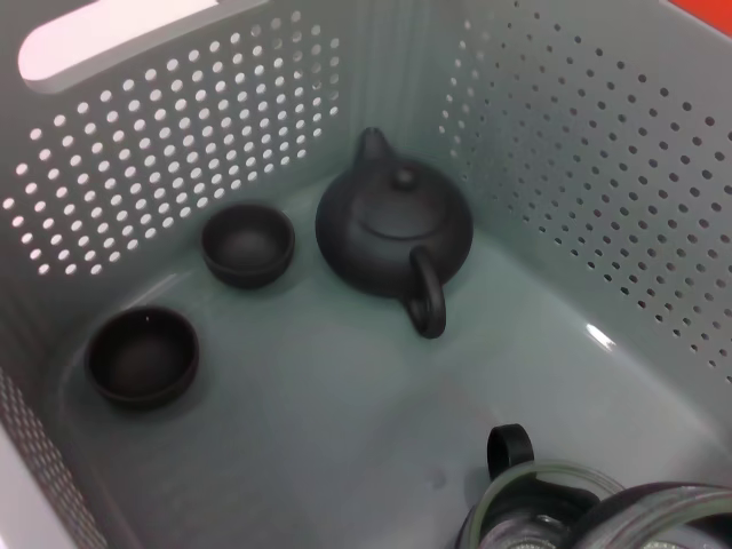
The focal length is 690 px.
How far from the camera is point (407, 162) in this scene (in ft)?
1.18

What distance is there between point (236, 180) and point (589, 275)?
0.19 m

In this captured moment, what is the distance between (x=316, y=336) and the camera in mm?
350

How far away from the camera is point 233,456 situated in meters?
0.31

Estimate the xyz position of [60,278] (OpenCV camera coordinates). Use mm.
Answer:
(-140, 0, 314)

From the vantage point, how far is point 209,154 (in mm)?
329

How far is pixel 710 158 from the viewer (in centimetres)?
27.1

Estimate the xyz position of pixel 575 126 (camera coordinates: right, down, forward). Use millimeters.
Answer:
(90, -68, 310)

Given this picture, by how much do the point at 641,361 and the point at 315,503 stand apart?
17.9 centimetres

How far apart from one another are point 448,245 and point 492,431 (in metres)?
0.10

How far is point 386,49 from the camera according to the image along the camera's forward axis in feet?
1.16

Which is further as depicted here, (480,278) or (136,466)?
(480,278)

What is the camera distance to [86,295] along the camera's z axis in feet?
1.09

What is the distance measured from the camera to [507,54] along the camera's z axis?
31.8 cm

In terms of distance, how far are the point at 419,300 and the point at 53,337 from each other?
0.17 metres

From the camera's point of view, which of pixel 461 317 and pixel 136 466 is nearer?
pixel 136 466

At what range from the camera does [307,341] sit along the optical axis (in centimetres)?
34.9

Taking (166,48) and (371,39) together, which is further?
(371,39)

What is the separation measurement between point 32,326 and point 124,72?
121mm

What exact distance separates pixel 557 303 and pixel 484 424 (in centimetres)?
8.5

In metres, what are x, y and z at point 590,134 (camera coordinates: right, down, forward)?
(0.096, -0.063, 0.307)
